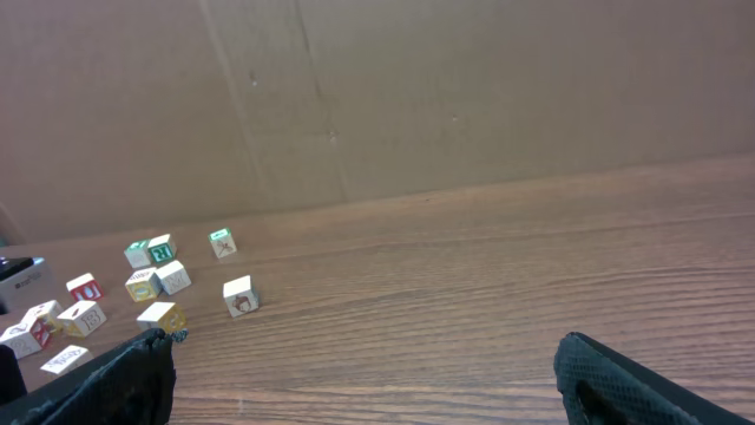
How much jaw opening does the cube at <240, 294> require?
Just about 34 mm.
